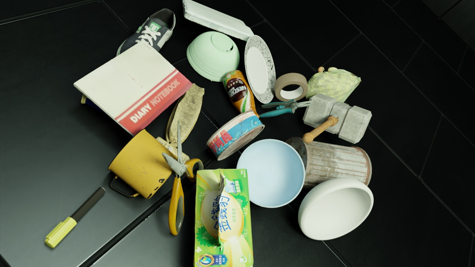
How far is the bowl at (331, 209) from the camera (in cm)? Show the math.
Opposite edges: (298, 209), (371, 209)
Actual size across the view ≈ 16.7 cm
Size in the image = 371 - 298 = 73 px
Focal length ≈ 340 px
Distance from the camera = focal length × actual size / size in the image = 340 × 16.7 / 73 = 77.8 cm
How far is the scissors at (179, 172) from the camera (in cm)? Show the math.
Opposite edges: (179, 123), (174, 235)
Actual size across the view ≈ 21.1 cm
Size in the image = √((179 - 174)² + (235 - 123)²) = 112 px
Distance from the camera = focal length × actual size / size in the image = 340 × 21.1 / 112 = 64.1 cm
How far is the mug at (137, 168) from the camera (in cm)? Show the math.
Opposite edges: (170, 152), (132, 195)
Actual size across the view ≈ 10.8 cm
Size in the image = √((170 - 132)² + (195 - 152)²) = 57 px
Distance from the camera = focal length × actual size / size in the image = 340 × 10.8 / 57 = 64.4 cm
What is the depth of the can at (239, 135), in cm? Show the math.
Opposite edges: (212, 151), (258, 117)
Actual size across the view ≈ 12.8 cm
Size in the image = √((258 - 212)² + (151 - 117)²) = 57 px
Distance from the camera = focal length × actual size / size in the image = 340 × 12.8 / 57 = 76.4 cm
